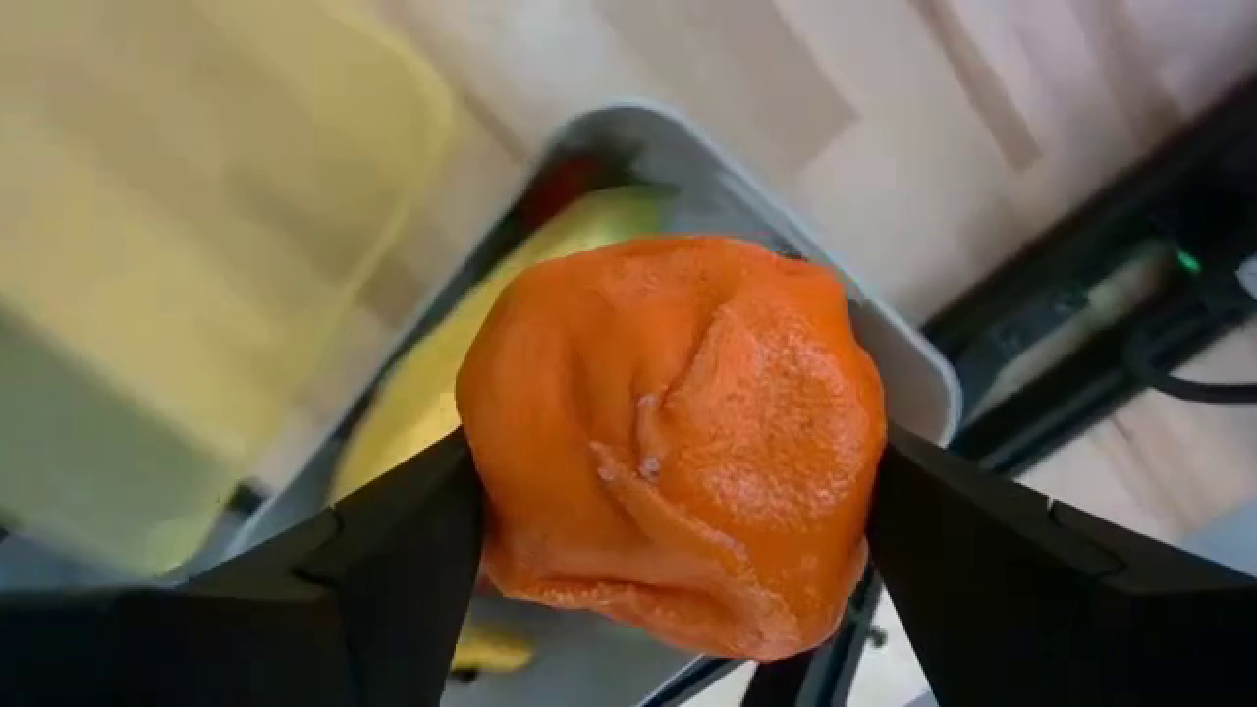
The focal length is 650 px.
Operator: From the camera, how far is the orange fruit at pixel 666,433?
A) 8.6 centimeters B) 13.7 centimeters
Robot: A
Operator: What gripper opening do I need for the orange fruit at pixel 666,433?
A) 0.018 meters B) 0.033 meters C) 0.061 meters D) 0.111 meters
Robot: C
